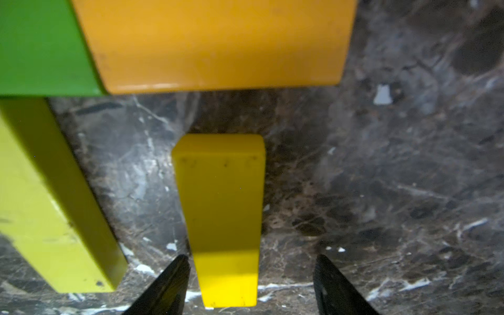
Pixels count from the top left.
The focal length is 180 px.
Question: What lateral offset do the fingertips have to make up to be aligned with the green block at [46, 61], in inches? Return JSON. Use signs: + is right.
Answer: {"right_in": -1.9}

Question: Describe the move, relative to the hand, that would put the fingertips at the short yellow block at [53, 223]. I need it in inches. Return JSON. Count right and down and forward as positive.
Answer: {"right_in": -2.9, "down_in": -1.5, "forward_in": -0.5}

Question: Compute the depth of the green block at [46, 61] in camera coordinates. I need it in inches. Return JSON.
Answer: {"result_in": 1.6}

